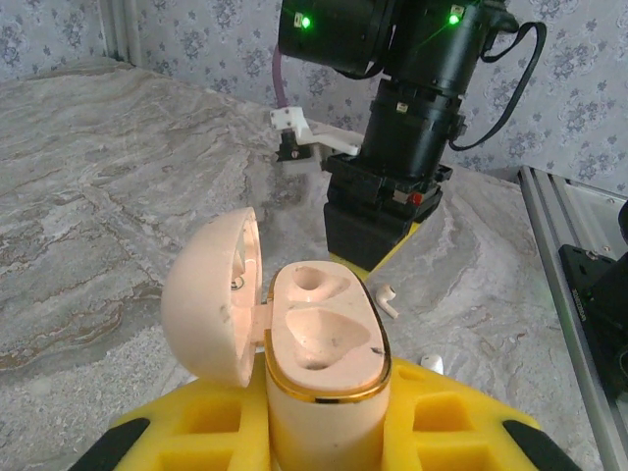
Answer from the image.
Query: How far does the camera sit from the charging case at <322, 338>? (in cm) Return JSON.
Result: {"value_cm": 7.0}
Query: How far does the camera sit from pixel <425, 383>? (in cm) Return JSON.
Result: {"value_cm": 7.3}
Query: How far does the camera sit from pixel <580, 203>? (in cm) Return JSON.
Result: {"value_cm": 56.9}
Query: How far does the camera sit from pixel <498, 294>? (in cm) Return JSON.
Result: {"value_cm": 38.3}
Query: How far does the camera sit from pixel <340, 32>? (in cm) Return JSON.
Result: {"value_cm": 21.1}
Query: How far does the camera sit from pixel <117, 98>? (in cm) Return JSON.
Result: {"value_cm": 52.2}
